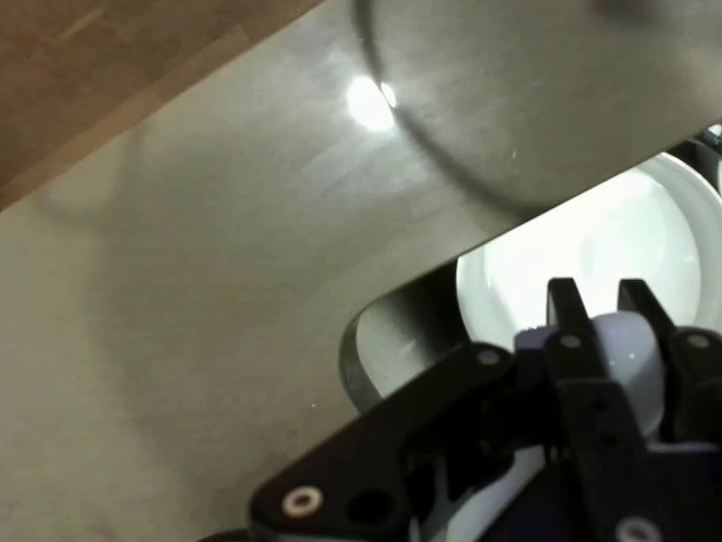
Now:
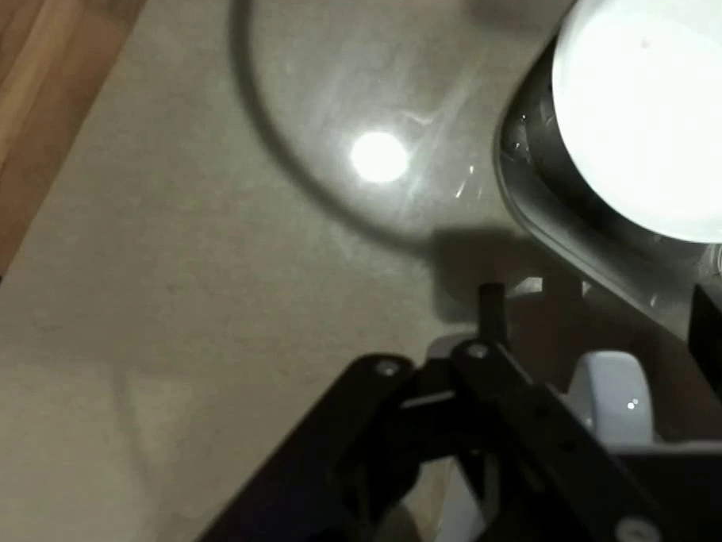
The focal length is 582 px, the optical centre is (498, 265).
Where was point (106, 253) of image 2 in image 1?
[22, 276]
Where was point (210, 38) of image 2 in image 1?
[163, 175]
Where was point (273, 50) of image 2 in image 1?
[207, 203]
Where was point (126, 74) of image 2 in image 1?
[89, 170]
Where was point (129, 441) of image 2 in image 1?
out of view
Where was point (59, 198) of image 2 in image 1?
[0, 226]
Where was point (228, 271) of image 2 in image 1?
[113, 326]
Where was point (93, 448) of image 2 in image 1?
out of view
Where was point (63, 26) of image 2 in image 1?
out of view
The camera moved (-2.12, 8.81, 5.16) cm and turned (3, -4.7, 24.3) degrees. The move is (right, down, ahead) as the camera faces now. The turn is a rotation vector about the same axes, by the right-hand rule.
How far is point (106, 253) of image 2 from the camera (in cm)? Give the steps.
Match in image 1: (22, 276)
Lens distortion: small
With the camera's turn undone = (22, 276) rotated by (-3, 4.7, -24.3) degrees = (141, 480)
Shift in y = 480 - 253 = 227 px
Pixels from centre = 480 - 265 = 215 px
Depth = (focal length · move down - pixels from centre · move ahead) / shift = (582 · 8.81 - 215 · 5.16) / 227 = (5127.42 - 1109.4) / 227 = 4018.02 / 227 = 17.7 cm
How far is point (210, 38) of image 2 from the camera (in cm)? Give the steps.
Match in image 1: (163, 175)
Lens distortion: small
With the camera's turn undone = (163, 175) rotated by (-3, 4.7, -24.3) degrees = (222, 338)
Shift in y = 338 - 38 = 300 px
Pixels from centre = 338 - 265 = 73 px
Depth = (focal length · move down - pixels from centre · move ahead) / shift = (582 · 8.81 - 73 · 5.16) / 300 = (5127.42 - 376.68) / 300 = 4750.74 / 300 = 15.8 cm
